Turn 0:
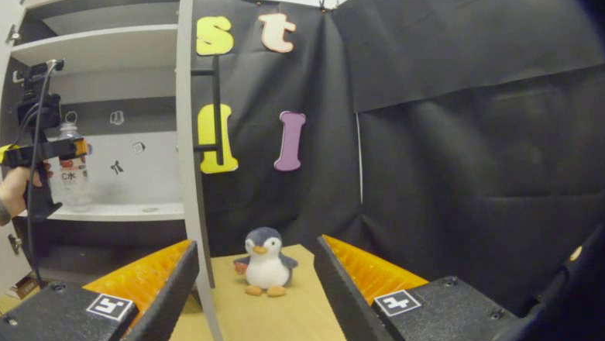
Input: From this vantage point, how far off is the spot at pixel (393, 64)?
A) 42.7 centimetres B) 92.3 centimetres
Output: B
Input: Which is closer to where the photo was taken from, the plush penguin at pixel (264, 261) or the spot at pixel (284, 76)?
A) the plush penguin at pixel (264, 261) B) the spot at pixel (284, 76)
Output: A
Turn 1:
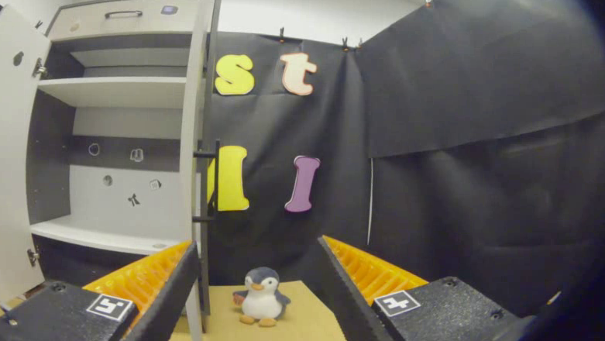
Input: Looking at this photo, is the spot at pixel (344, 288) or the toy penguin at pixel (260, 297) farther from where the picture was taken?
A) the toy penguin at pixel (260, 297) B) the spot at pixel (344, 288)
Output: A
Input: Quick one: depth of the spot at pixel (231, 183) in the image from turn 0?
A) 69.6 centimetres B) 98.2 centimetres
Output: B
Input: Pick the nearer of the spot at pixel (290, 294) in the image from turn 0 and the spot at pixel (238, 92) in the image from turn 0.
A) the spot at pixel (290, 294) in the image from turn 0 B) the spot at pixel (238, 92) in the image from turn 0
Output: A
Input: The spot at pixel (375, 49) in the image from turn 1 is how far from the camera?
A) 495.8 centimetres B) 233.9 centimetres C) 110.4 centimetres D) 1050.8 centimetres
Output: C
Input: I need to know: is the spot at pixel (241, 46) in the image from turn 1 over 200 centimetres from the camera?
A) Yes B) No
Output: B
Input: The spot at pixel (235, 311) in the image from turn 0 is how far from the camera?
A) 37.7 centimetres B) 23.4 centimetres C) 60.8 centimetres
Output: C
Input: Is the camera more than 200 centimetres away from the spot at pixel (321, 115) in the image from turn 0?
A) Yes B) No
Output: B
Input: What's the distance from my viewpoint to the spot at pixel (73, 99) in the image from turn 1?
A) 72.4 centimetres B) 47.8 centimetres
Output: B
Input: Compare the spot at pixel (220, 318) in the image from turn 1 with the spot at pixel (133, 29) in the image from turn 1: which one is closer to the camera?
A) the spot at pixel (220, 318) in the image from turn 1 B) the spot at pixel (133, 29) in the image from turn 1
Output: B
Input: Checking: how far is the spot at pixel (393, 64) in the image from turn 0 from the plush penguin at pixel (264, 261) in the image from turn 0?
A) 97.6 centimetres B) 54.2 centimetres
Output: A
